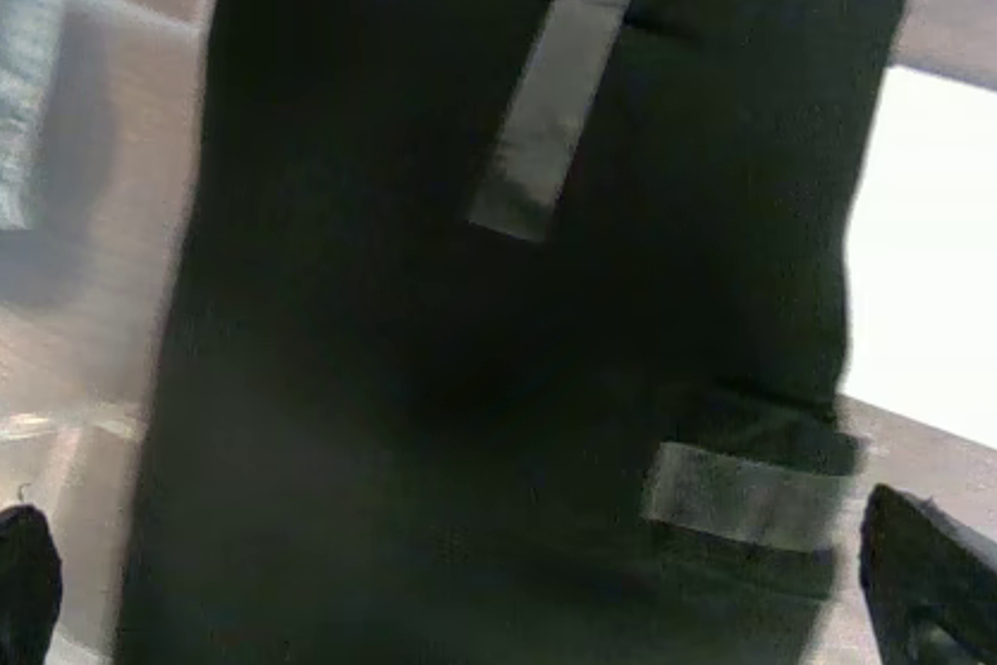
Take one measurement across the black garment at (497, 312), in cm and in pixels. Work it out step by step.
Actual size ≈ 11.5 cm
Edges: (183, 261), (839, 368)
Size in the image = √((839 − 183)² + (368 − 261)²) = 665 px
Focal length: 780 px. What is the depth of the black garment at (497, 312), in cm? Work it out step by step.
Distance from the camera = focal length × actual size ÷ size in the image = 780 × 11.5 ÷ 665 = 13.5 cm
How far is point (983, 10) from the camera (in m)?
0.165
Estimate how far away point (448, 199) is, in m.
0.131
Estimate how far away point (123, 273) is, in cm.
21.1
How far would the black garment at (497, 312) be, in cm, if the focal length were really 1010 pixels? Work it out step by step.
Distance from the camera = focal length × actual size ÷ size in the image = 1010 × 11.5 ÷ 665 = 17.5 cm
